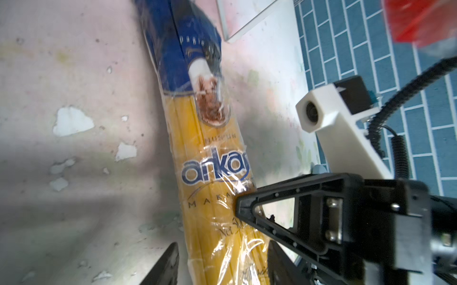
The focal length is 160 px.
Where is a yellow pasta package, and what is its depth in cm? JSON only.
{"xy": [227, 247], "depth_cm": 11.2}
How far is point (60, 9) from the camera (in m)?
0.106
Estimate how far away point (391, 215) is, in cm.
9.1
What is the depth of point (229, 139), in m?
0.127
